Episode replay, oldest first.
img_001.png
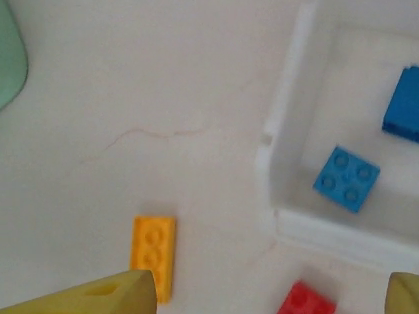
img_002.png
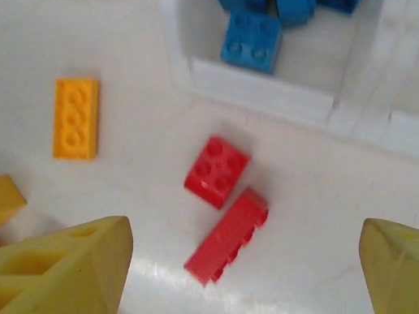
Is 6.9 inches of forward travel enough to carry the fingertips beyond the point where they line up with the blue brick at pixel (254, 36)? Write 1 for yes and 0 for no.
1

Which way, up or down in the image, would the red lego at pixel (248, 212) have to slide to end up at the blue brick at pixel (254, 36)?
Up

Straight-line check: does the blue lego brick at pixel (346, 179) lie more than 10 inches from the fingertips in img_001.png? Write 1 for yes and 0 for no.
0

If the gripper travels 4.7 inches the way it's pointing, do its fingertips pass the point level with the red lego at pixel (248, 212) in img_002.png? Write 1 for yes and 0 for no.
1

